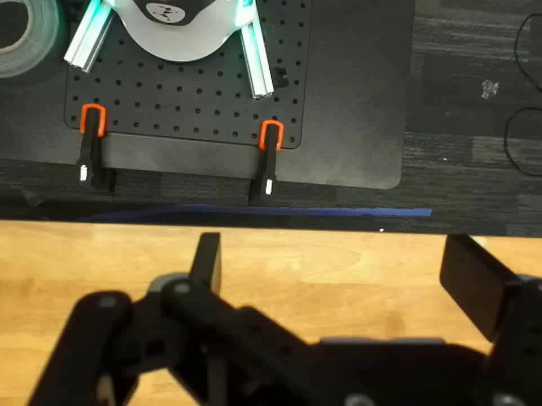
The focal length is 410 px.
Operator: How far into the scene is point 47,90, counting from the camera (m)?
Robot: roughly 0.58 m
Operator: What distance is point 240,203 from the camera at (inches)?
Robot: roughly 55 in
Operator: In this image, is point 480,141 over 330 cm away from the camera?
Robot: no
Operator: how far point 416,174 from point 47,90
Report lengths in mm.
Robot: roughly 1231 mm
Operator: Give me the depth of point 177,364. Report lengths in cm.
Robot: roughly 11 cm
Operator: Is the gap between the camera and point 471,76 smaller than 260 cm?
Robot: yes
